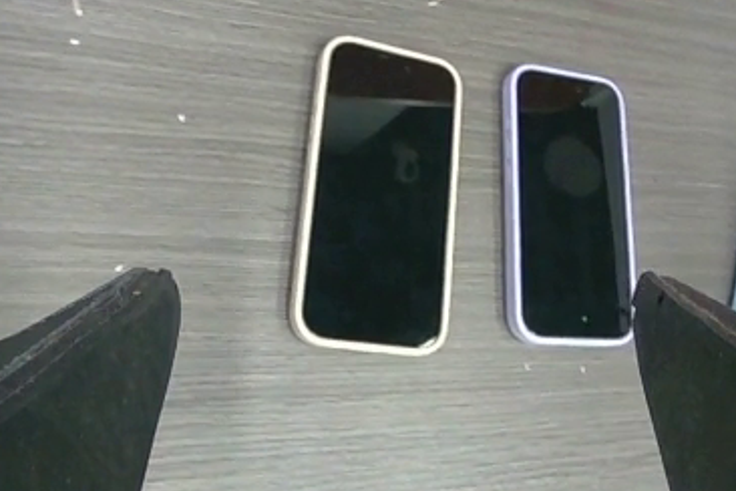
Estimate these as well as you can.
The phone located at (377, 212) width?
Answer: 0.074 metres
Compute the real length of the phone located at (377, 212).
Answer: 0.150 metres
